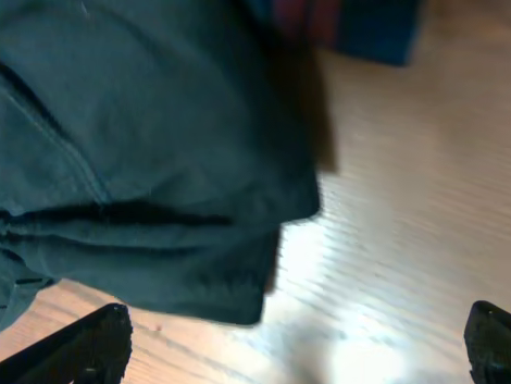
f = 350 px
* **wrist image vertical delta from the gripper axis to the dark cloth at <127, 166>:** Up 0.7 cm
* **L/R offset from the gripper to the dark cloth at <127, 166>:** Left 8.2 cm
* **tool tip to the dark cloth at <127, 166> along axis:** 9.5 cm
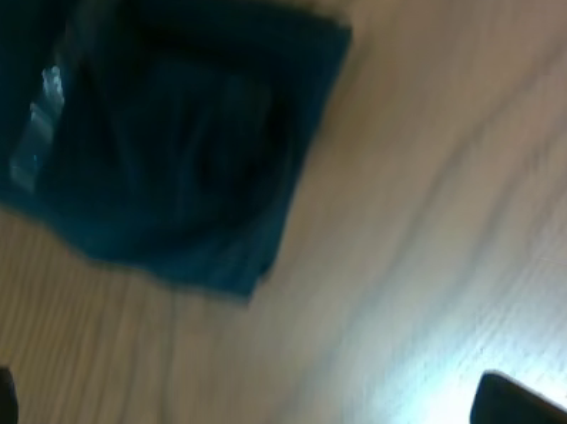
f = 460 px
* **wrist image vertical delta from the gripper axis to the dark cloth at <198, 91>:** Up 4.7 cm
* **L/R offset from the gripper to the dark cloth at <198, 91>:** Left 1.9 cm
* **tool tip to the dark cloth at <198, 91> along axis:** 12.6 cm
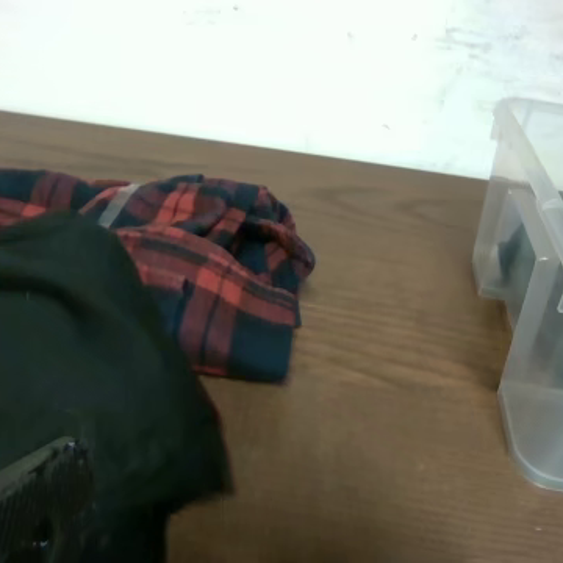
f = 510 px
* **L/R offset from the gripper to the dark cloth at <221, 255>:** Left 6.3 cm
* **tool tip to the dark cloth at <221, 255> along axis:** 21.6 cm
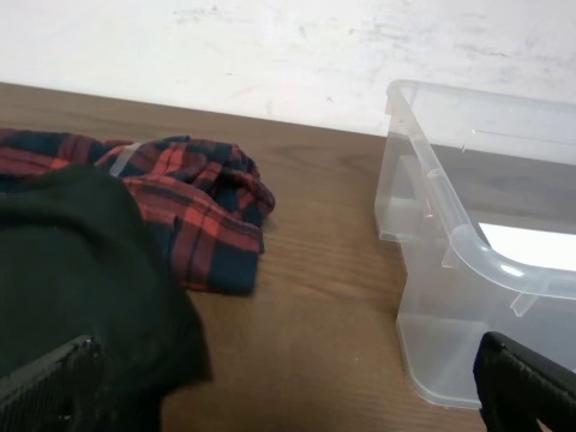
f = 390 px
* **L/R offset from the gripper to the dark cloth at <190, 178>:** Left 7.9 cm
* **tool tip to the dark cloth at <190, 178> along axis:** 24.4 cm
